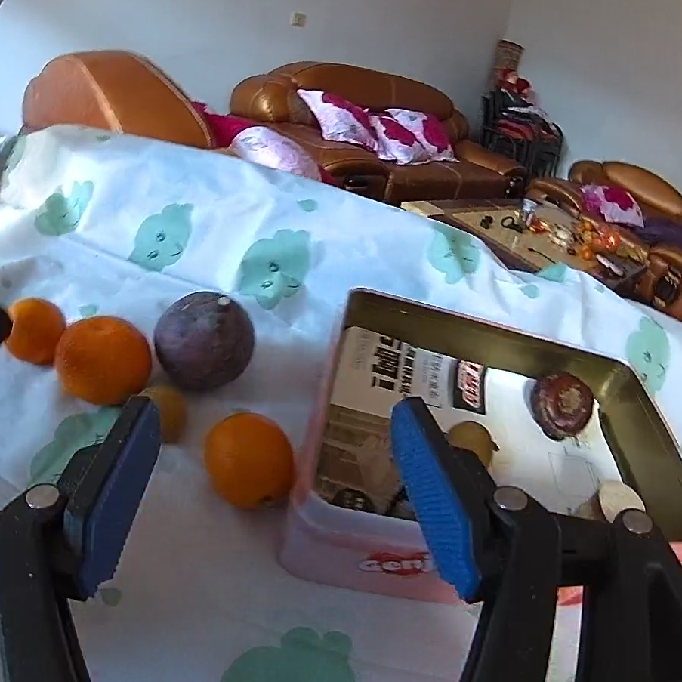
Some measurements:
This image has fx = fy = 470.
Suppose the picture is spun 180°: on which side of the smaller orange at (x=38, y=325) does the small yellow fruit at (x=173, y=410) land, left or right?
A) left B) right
A) left
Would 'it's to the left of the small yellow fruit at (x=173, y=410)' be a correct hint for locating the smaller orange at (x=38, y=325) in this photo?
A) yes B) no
A) yes
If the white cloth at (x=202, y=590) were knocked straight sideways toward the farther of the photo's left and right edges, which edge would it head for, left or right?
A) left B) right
B) right
